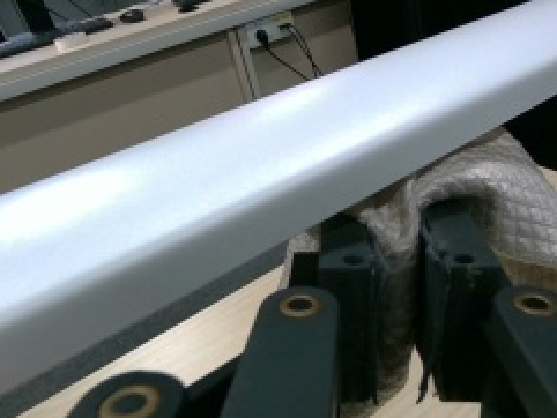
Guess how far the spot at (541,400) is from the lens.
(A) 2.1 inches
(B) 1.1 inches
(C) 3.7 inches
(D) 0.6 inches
A
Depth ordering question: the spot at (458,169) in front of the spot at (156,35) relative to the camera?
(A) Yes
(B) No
A
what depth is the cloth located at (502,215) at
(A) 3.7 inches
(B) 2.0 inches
A
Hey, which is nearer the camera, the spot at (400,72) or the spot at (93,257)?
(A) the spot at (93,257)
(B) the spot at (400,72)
A
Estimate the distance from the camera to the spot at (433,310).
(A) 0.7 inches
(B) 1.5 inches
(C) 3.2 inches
C
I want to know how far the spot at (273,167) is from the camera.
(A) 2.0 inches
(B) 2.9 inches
B
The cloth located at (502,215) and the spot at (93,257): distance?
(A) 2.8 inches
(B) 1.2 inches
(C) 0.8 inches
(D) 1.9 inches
A
